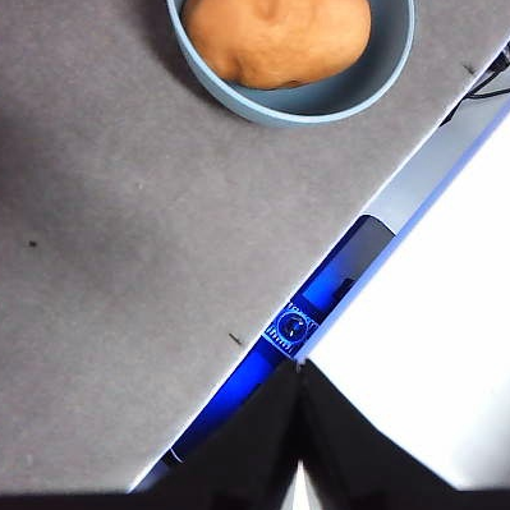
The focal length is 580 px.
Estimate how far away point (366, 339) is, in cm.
31.8
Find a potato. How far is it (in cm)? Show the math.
Position in the image: (272, 21)
Edges: (183, 21), (370, 21)
Apparent size = 370 - 183 = 187 px
True size ≈ 8.9 cm
Distance = focal length * true size / apparent size = 580 * 8.9 / 187 = 27.6 cm
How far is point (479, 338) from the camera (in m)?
0.337
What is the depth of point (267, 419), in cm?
10.0
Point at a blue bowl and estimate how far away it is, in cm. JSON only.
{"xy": [338, 97], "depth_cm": 30.8}
